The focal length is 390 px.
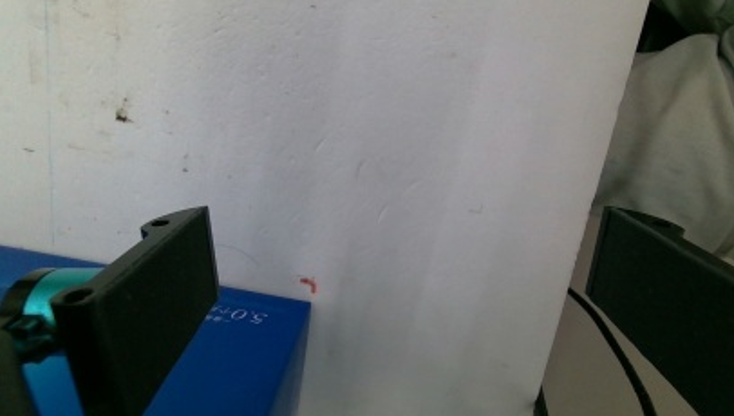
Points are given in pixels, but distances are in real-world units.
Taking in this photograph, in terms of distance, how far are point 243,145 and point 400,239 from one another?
99mm

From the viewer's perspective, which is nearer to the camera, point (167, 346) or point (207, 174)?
point (167, 346)

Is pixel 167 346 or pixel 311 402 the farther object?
pixel 311 402

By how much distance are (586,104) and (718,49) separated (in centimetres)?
25.1

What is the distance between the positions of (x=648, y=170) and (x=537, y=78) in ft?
0.62

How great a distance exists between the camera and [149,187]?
0.22 metres

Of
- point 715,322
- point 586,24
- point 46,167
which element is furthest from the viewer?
point 46,167

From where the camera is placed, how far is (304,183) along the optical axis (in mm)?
214

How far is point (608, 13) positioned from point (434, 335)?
0.19m

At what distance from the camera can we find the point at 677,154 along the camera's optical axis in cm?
31.1

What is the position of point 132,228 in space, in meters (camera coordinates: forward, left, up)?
(0.223, 0.134, -0.012)

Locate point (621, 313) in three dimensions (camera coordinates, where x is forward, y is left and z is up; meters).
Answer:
(0.089, -0.058, -0.024)

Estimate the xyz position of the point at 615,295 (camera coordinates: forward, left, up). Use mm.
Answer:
(91, -58, -21)

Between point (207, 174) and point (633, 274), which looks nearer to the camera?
point (633, 274)

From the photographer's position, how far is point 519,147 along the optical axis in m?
0.21

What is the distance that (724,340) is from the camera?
0.215 ft

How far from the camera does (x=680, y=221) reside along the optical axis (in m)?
0.33

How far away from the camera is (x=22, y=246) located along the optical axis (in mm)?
228

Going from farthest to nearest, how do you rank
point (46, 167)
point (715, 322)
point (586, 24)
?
point (46, 167) → point (586, 24) → point (715, 322)

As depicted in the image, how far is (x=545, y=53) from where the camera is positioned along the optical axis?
196mm

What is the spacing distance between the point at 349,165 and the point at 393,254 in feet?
0.18

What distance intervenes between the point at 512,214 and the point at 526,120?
0.164 feet

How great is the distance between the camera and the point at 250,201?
217 millimetres
